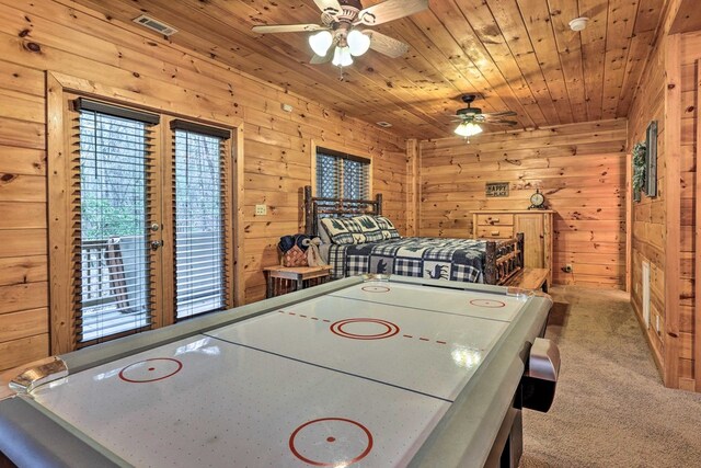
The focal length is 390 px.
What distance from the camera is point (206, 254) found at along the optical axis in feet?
10.8

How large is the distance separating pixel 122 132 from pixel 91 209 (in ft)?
1.91

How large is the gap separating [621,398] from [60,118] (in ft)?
12.4

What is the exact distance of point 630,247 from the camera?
5168 millimetres

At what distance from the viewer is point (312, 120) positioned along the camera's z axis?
176 inches

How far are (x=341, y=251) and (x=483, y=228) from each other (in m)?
2.73

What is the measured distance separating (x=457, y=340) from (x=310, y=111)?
377cm

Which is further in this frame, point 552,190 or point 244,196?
point 552,190

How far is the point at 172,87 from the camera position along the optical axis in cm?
299

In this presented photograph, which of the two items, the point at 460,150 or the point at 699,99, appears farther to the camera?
the point at 460,150

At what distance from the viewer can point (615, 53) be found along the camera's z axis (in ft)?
10.5

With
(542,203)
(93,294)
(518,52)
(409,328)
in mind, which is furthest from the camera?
(542,203)

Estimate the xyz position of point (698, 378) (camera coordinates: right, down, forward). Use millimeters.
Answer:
(2136, 888, 2381)

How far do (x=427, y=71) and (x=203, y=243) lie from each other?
254 cm

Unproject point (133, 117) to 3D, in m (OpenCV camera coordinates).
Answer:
(-1.52, -0.81, 2.71)

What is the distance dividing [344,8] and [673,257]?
249 centimetres

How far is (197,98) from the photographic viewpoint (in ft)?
10.4

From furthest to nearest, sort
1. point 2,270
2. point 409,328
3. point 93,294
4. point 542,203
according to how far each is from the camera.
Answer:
point 542,203
point 93,294
point 2,270
point 409,328

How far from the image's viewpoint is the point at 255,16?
8.59 feet

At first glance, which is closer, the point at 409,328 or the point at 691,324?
the point at 409,328

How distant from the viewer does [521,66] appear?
3.48 metres

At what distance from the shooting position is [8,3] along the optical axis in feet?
7.09

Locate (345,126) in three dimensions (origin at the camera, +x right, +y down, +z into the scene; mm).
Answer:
(-65, -1410, 5090)
